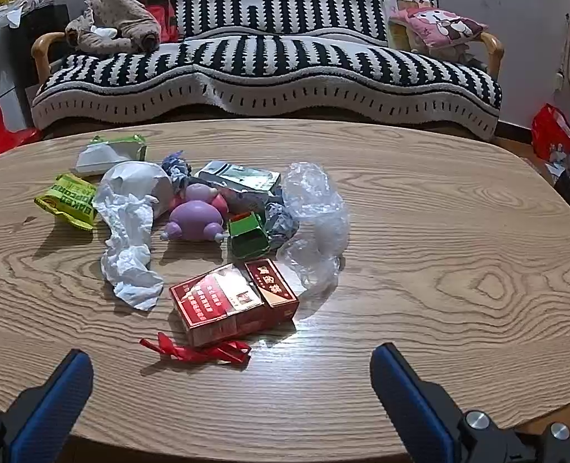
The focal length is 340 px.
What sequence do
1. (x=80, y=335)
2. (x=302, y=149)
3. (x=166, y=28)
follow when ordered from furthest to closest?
1. (x=166, y=28)
2. (x=302, y=149)
3. (x=80, y=335)

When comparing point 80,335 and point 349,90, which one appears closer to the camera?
point 80,335

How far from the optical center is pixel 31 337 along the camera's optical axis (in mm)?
237

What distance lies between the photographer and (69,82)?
2.907 feet

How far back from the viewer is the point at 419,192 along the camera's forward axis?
441 millimetres

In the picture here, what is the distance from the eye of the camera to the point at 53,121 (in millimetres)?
939

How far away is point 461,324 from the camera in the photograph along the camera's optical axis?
0.281 meters

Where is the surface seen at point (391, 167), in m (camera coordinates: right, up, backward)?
(0.160, 0.097, -0.487)

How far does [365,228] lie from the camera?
14.77 inches

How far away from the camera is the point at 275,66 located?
3.069 ft

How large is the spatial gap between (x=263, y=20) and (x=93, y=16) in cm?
71.1

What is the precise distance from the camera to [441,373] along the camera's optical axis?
0.798 ft

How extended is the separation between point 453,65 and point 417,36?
202 mm

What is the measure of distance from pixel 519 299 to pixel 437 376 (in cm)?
15.3

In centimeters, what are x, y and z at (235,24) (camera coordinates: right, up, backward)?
(-17.6, 88.4, -124.8)

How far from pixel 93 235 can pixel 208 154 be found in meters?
0.216

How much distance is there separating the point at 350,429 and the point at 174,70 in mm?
1013

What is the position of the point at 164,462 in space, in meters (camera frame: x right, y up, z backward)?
(-0.077, -0.158, -0.182)

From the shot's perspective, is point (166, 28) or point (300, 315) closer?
point (300, 315)

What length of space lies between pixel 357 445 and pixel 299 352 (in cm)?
8.8

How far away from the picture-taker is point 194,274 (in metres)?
0.312

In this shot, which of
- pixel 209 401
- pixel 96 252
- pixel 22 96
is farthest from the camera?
pixel 22 96

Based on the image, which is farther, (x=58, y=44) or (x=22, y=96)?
(x=22, y=96)
